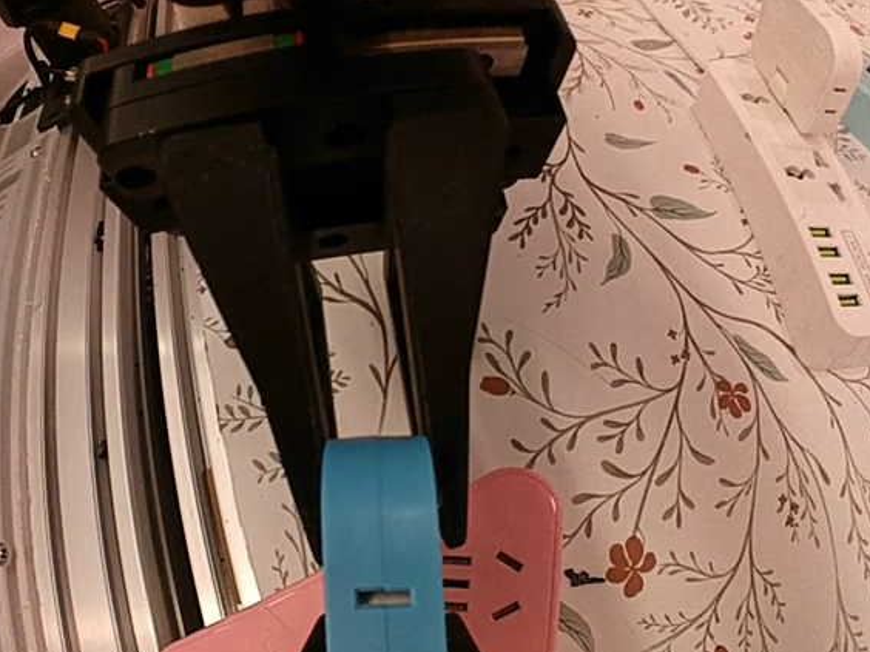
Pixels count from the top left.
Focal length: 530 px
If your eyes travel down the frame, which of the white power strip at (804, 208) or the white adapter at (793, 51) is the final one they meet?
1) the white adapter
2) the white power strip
2
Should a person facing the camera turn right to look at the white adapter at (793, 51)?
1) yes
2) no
2
